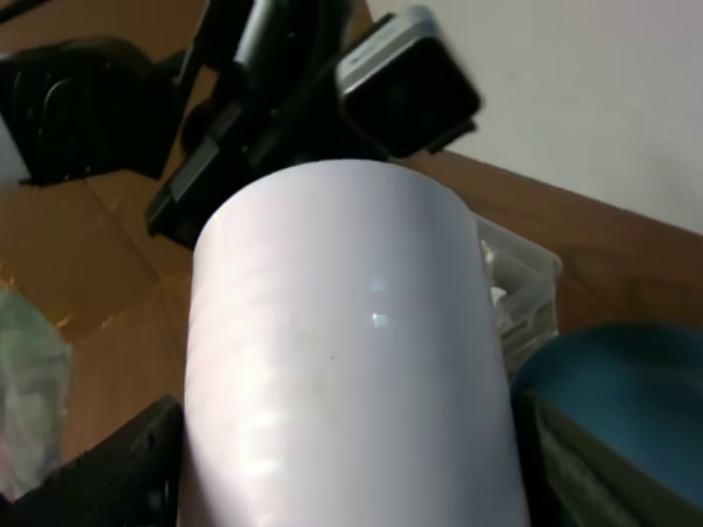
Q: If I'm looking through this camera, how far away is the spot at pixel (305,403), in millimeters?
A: 73 mm.
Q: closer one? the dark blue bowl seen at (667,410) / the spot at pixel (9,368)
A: Should be the dark blue bowl seen at (667,410).
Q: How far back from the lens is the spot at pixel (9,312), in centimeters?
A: Maybe 85.6 cm.
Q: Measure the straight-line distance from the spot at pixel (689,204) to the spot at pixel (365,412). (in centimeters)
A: Just about 58.3 cm.
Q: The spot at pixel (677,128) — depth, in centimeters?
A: That's 48.3 cm.
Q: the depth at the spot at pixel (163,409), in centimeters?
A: Roughly 8.4 cm from the viewpoint.
